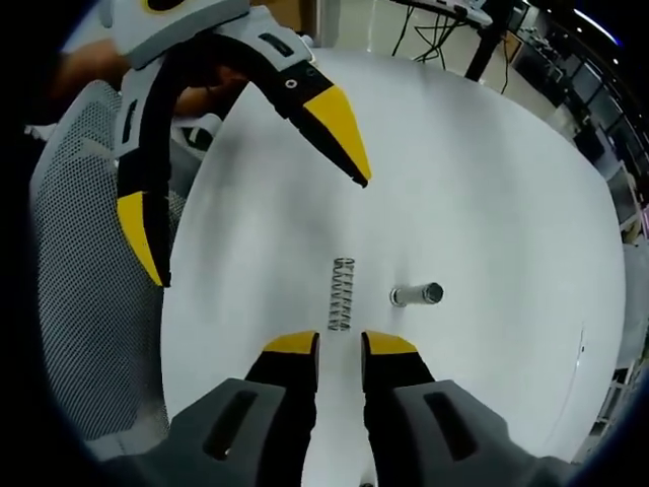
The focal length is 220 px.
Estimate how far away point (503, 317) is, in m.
0.15
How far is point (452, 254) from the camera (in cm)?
16.4
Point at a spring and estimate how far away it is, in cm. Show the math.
Position in the image: (343, 292)
Endpoints: (338, 331), (344, 257)
Size in the image = √((344 - 338)² + (331 - 257)²) = 74 px
Physical size ≈ 5.5 cm
Depth = focal length × physical size / size in the image = 220 × 5.5 / 74 = 16.4 cm
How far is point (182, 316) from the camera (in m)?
0.14
